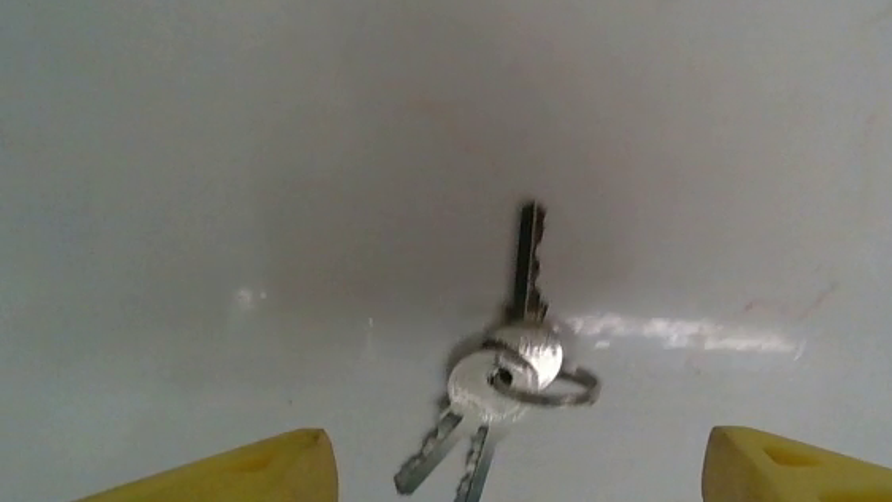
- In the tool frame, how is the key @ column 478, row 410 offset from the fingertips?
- left 0.3 in, down 0.8 in, forward 1.3 in
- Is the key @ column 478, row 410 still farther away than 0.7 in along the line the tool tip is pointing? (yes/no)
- yes
